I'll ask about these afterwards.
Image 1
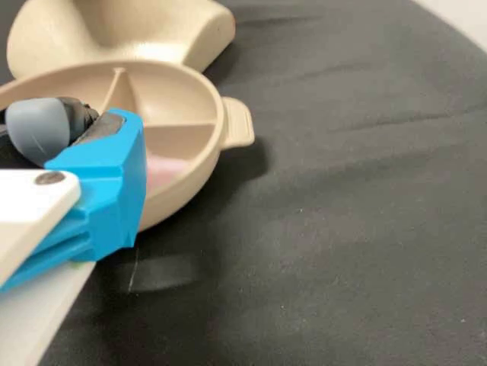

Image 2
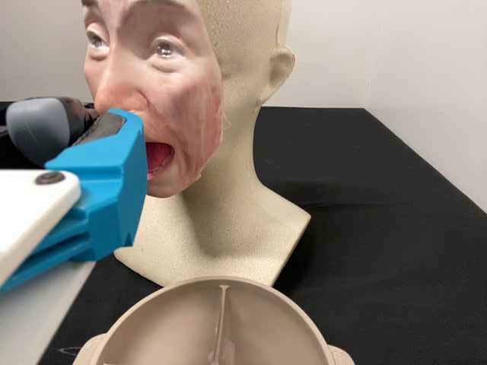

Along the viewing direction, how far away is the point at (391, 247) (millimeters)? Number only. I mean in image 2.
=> 446
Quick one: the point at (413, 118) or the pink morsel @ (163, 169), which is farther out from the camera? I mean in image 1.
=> point at (413, 118)
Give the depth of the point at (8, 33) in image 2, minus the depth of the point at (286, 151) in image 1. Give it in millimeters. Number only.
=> 707
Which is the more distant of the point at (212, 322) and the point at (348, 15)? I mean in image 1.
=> point at (348, 15)
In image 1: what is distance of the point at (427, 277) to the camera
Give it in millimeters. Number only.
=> 198
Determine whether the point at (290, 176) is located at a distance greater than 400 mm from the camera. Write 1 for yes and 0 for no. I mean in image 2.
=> 1
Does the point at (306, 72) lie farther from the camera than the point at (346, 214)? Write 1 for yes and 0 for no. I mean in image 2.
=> 1
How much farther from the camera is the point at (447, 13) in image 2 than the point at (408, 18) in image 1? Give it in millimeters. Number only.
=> 188
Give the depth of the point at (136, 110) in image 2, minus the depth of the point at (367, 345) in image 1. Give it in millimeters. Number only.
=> 63
